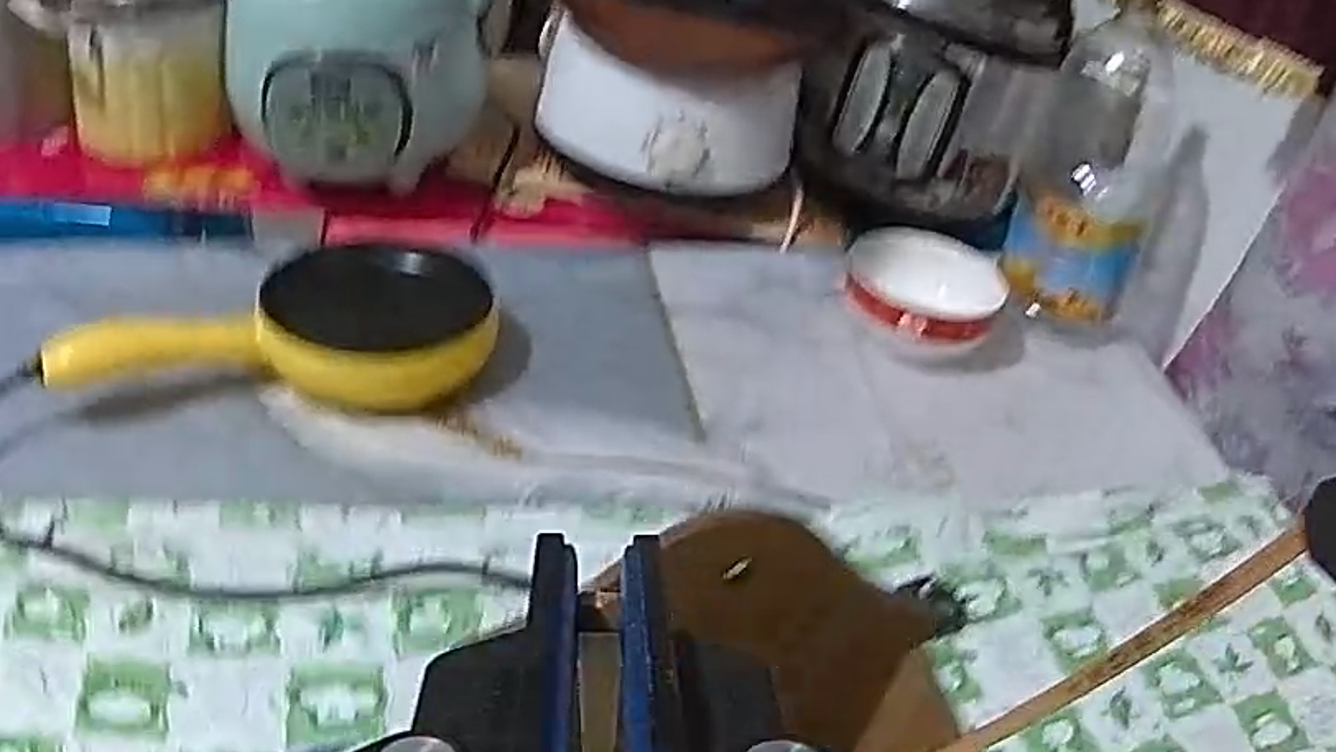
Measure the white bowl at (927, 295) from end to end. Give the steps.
True span: about 11.9 cm
Edges: (846, 257), (995, 328)
Span in pixels = sqrt((995 - 846)^2 + (328 - 257)^2) = 165 px
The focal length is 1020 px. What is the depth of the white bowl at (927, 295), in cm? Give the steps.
Depth = focal length * true span / span in pixels = 1020 * 11.9 / 165 = 73.6 cm
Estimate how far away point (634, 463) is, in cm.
58.5
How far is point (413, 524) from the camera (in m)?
0.505
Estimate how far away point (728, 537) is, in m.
0.250
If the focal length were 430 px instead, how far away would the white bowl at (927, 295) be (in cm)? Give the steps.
Depth = focal length * true span / span in pixels = 430 * 11.9 / 165 = 31.0 cm
